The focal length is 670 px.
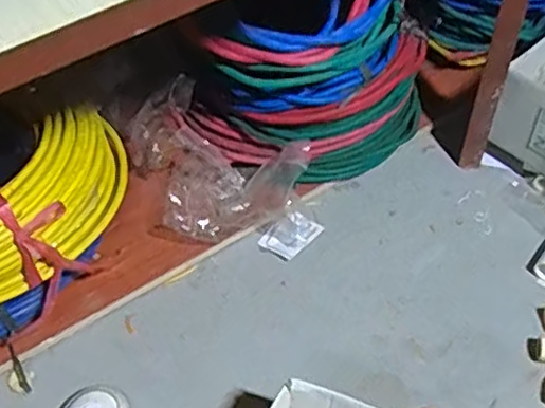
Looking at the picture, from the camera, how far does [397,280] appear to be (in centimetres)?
78.5

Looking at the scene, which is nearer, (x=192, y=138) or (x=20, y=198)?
(x=20, y=198)

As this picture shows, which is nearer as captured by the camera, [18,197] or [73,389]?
[18,197]

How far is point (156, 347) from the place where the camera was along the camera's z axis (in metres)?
0.762

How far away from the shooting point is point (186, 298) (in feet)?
2.588

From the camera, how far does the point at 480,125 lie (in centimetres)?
81.0

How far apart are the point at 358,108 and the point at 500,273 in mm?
254

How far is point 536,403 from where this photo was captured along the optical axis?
0.684m

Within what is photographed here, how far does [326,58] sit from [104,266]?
1.142 ft

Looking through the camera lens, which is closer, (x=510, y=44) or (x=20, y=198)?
(x=20, y=198)

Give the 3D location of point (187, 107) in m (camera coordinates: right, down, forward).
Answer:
(-0.105, -0.120, 0.837)

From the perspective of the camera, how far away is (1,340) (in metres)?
0.730

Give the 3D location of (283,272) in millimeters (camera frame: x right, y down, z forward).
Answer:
(13, 81, 800)

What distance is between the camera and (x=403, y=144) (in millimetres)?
888

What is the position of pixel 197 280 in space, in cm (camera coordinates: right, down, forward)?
(-8.9, 9.1, 79.9)

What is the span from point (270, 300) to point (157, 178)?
221 mm

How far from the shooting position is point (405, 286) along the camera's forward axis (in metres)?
0.779

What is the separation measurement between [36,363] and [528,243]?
0.579 meters

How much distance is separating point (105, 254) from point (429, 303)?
0.386 m

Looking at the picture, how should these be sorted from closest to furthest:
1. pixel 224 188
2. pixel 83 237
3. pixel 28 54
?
pixel 28 54 → pixel 83 237 → pixel 224 188

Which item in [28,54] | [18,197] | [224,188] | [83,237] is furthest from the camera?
[224,188]

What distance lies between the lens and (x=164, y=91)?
32.49 inches

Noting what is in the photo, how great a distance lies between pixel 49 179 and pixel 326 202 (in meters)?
0.347
